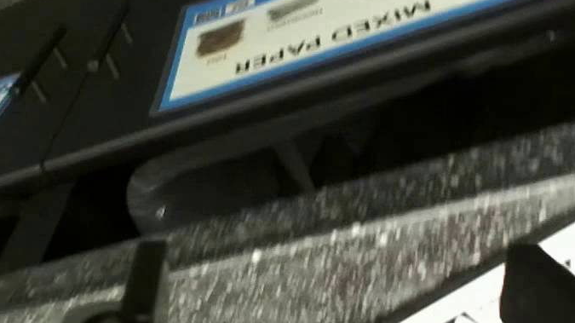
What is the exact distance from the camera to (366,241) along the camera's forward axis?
0.275 meters

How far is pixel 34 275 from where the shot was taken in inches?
12.23

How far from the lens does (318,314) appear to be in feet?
0.978

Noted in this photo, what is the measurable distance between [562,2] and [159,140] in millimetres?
280

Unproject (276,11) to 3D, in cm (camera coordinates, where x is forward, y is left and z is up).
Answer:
(55.1, 1.1, 13.1)

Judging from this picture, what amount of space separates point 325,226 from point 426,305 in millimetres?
61

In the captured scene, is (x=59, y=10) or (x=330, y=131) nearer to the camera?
(x=330, y=131)

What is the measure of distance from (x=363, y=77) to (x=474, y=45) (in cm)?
7.3

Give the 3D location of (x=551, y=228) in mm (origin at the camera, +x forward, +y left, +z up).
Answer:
(264, -105, -27)

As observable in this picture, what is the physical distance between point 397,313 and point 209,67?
273mm

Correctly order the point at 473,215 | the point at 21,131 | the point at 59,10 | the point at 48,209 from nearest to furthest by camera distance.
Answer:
1. the point at 473,215
2. the point at 48,209
3. the point at 21,131
4. the point at 59,10

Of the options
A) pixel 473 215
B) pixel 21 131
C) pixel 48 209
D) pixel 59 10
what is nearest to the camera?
pixel 473 215

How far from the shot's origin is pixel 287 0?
0.565 m

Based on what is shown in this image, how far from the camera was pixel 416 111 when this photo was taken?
49.0 cm

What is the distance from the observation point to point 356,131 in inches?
19.13

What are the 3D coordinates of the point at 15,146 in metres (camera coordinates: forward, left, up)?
(0.505, 0.228, 0.013)

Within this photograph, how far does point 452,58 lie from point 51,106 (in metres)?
0.345

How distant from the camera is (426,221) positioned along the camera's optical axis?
10.60 inches

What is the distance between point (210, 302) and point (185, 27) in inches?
14.67

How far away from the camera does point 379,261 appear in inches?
11.08

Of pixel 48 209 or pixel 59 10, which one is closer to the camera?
pixel 48 209

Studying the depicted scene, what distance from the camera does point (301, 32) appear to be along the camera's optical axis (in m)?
0.495

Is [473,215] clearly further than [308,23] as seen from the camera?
No
